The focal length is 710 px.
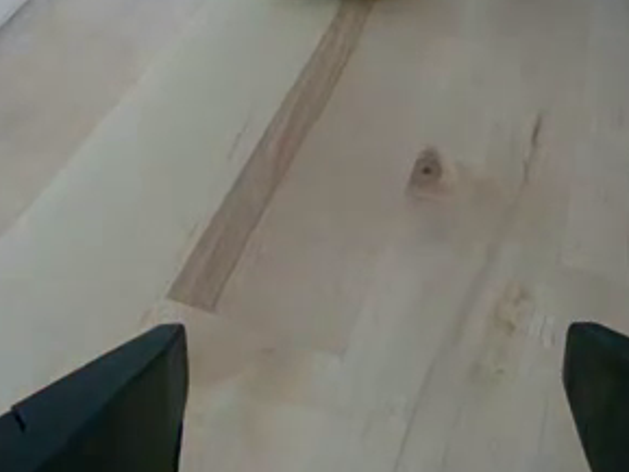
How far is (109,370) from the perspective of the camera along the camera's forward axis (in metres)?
0.086

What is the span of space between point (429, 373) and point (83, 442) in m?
0.101

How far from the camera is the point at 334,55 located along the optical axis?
23.3 centimetres

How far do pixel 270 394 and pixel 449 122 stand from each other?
0.106 metres

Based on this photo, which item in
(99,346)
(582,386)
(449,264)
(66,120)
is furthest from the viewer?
(66,120)

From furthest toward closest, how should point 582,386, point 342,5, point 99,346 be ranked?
point 342,5 > point 99,346 > point 582,386

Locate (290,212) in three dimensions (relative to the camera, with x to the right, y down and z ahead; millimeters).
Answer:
(-6, -6, 186)

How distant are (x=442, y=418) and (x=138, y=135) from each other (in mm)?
114

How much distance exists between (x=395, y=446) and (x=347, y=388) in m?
0.016

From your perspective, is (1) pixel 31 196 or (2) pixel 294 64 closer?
(1) pixel 31 196

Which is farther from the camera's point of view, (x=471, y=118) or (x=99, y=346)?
(x=471, y=118)

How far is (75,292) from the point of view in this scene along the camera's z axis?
6.46 inches

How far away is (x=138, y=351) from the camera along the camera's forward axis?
0.307 ft

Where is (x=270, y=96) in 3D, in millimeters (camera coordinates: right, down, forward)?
(-13, -43, 217)

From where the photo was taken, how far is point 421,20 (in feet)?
0.825

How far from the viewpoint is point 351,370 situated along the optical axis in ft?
0.515

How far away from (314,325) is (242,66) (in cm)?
10.0

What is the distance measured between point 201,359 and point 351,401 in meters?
0.034

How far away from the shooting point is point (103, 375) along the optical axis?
8.6cm

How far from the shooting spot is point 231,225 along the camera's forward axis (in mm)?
182

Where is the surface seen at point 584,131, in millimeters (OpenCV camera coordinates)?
(84, -33, 218)

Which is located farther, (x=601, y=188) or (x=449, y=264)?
(x=601, y=188)

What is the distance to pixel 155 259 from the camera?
0.565 feet
